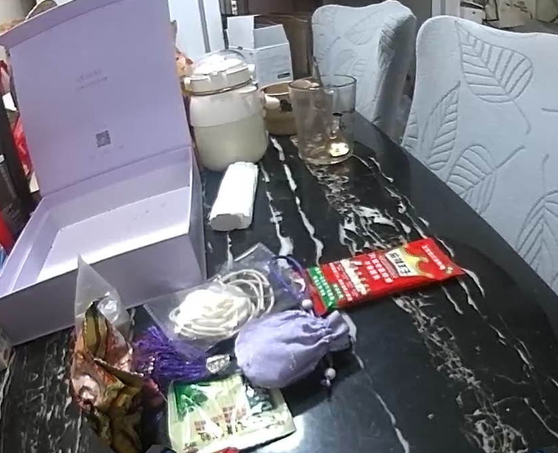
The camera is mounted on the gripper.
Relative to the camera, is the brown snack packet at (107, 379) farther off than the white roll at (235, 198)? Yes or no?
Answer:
no
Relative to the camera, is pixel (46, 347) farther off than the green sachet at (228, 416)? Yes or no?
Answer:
yes
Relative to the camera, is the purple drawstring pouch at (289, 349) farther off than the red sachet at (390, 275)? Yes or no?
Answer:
no
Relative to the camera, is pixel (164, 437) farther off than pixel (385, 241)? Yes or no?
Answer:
no
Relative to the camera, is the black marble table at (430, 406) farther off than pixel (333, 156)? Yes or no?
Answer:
no
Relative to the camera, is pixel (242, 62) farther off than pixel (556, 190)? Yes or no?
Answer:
yes
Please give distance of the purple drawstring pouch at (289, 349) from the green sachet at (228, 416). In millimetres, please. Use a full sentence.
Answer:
As the crow flies, the purple drawstring pouch at (289, 349) to the green sachet at (228, 416) is 61 mm.
